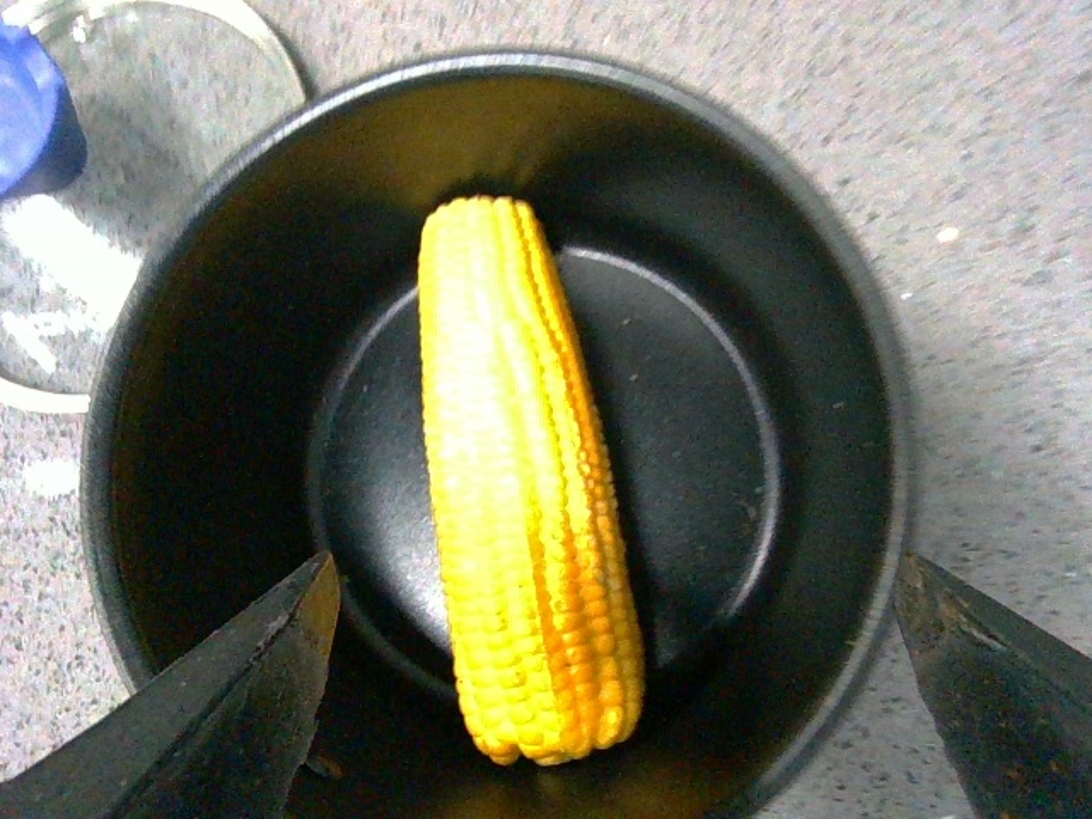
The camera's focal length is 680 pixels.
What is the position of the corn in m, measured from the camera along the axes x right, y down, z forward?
(0.000, 0.057, 0.166)
